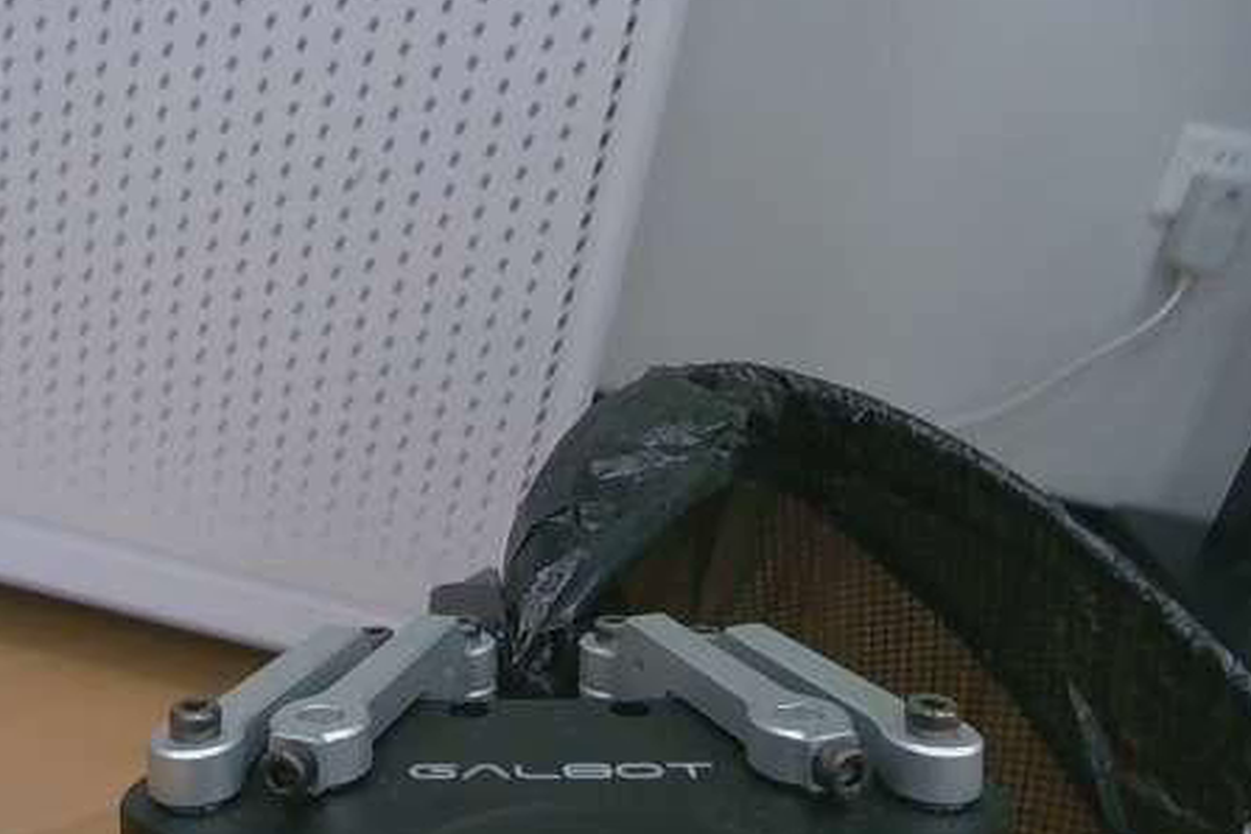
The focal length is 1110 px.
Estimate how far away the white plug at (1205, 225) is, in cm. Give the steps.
Real size ≈ 8.9 cm
Opposite edges: (1188, 272), (1225, 175)
Size in the image = sqrt((1225 - 1188)^2 + (272 - 175)^2) = 104 px
Distance = focal length * real size / size in the image = 1110 * 8.9 / 104 = 95.0 cm
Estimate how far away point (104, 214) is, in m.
0.593
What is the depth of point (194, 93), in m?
0.563
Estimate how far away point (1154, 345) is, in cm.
104.6
